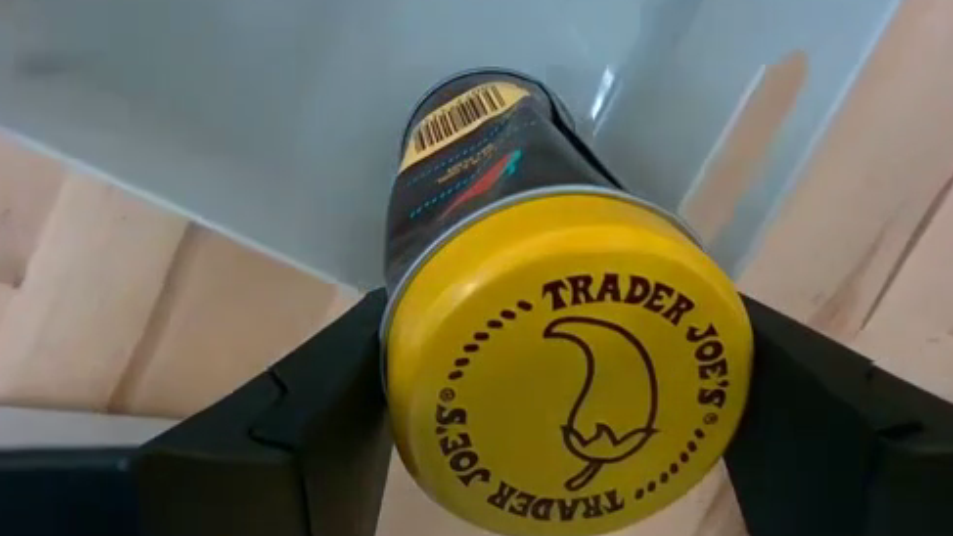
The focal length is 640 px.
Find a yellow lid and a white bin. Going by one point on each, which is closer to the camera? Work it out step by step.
Yellow lid: pixel (572, 335), depth ≈ 7.3 cm
White bin: pixel (190, 8), depth ≈ 18.0 cm
Depths: 7.3 < 18.0
Answer: yellow lid
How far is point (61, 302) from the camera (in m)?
0.196
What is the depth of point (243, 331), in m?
0.205
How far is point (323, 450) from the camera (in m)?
0.066
